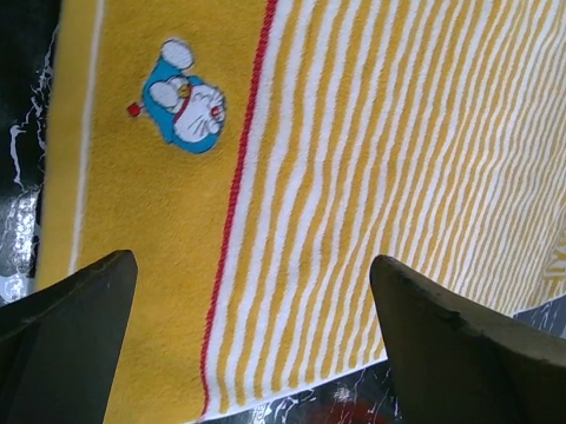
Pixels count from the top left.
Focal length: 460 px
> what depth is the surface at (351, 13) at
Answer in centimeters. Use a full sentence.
Measured from the camera, the surface at (351, 13) is 24.6 centimeters away.
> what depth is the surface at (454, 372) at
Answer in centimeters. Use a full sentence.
Measured from the camera, the surface at (454, 372) is 9.2 centimeters away.
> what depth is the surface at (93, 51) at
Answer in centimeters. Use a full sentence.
Measured from the camera, the surface at (93, 51) is 17.1 centimeters away.
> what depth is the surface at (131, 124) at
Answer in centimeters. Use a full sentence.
Measured from the camera, the surface at (131, 124) is 18.9 centimeters away.
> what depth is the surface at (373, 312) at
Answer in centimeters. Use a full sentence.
Measured from the camera, the surface at (373, 312) is 35.6 centimeters away.
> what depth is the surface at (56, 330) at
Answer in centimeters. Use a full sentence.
Measured from the camera, the surface at (56, 330) is 8.9 centimeters away.
